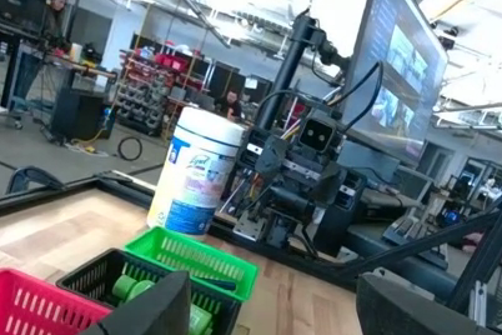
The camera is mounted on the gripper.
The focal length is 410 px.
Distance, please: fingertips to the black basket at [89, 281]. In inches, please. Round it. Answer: 14in
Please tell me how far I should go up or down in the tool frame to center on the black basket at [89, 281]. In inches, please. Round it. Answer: down 6in
